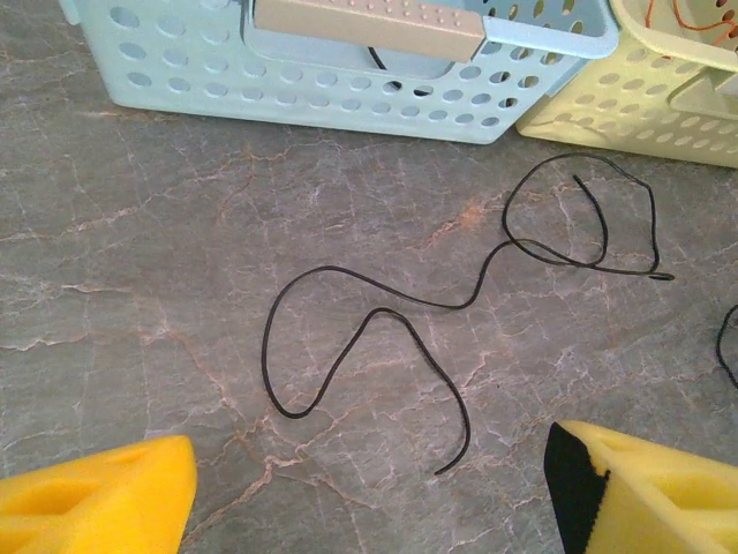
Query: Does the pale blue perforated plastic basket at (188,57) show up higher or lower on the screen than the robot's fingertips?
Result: higher
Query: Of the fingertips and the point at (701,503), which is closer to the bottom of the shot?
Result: the point at (701,503)
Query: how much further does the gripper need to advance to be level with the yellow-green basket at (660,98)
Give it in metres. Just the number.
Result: 0.175
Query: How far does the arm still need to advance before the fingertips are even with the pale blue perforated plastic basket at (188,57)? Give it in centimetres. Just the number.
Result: 11.8
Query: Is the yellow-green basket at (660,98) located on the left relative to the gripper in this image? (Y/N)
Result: N
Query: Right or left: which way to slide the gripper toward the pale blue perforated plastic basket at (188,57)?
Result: left
